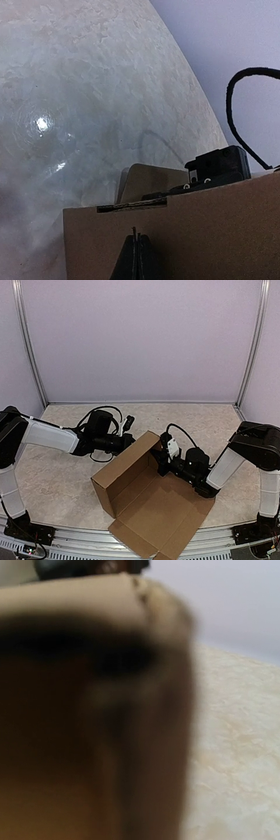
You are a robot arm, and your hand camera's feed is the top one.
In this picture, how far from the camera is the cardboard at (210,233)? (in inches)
3.0 in
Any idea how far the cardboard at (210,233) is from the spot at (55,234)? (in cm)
13.9 cm
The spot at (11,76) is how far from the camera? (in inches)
6.5 in
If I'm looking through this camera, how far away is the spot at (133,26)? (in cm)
37.4 cm
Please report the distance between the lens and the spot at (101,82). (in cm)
25.7 cm
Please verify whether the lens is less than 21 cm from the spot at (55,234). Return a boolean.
true
